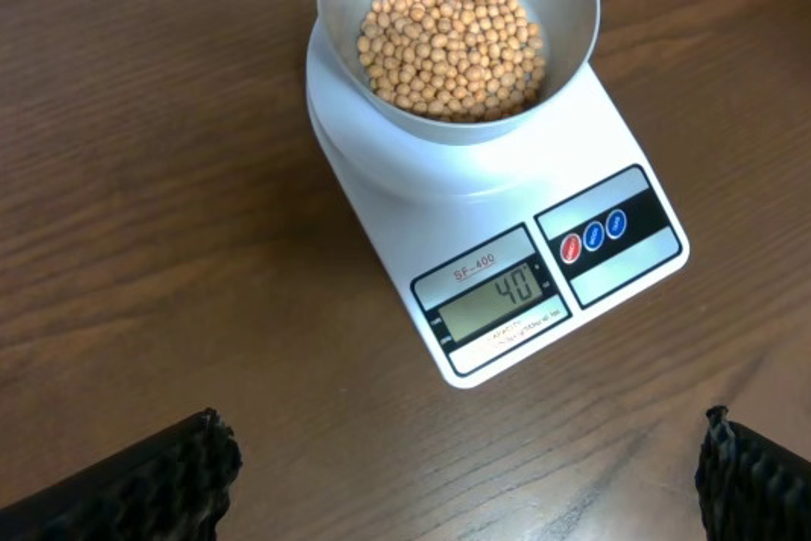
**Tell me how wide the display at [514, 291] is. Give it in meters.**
0.019 meters

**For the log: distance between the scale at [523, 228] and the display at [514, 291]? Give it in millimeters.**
33 millimeters

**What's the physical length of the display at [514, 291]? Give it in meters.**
0.050 meters

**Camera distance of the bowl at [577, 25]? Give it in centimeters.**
22.3 centimeters

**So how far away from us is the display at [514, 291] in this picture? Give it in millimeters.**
254 millimeters

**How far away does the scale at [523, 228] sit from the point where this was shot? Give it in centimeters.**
25.6 centimeters

